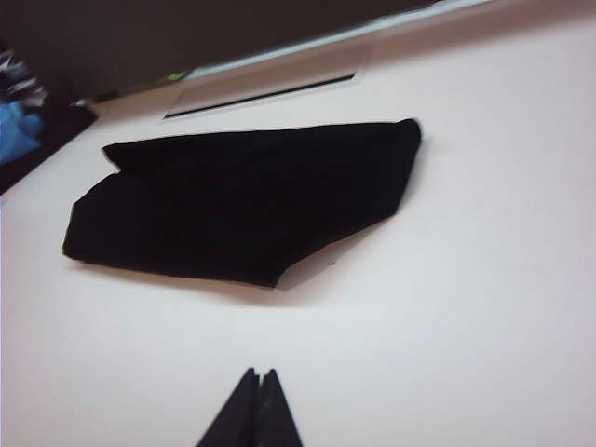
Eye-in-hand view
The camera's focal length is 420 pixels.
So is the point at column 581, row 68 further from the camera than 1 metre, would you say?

No

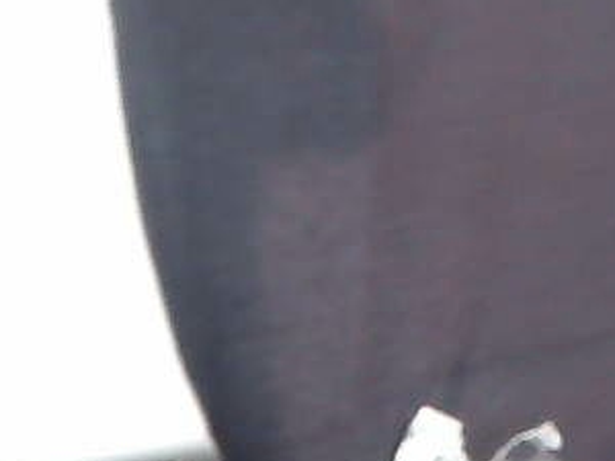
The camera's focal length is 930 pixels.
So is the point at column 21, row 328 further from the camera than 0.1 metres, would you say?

Yes

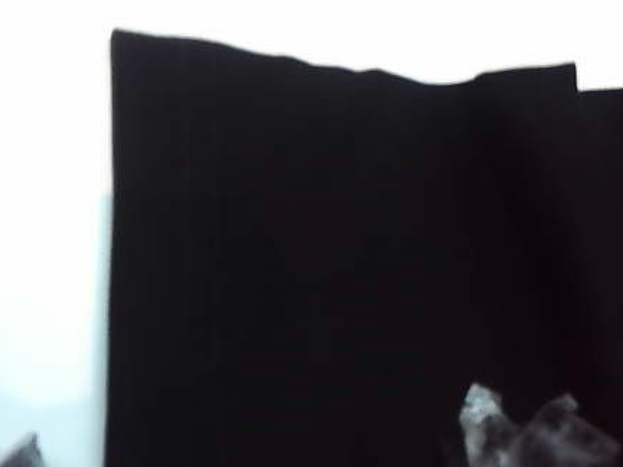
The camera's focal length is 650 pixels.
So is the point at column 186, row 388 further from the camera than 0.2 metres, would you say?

No

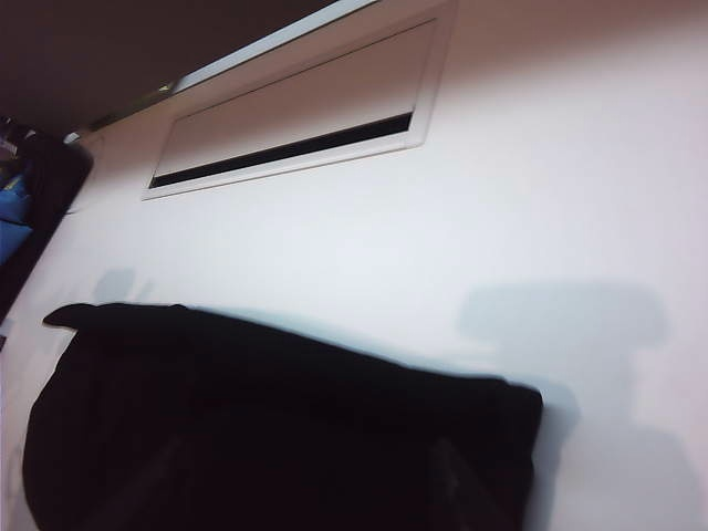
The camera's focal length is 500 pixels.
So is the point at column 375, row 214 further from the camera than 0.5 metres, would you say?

No

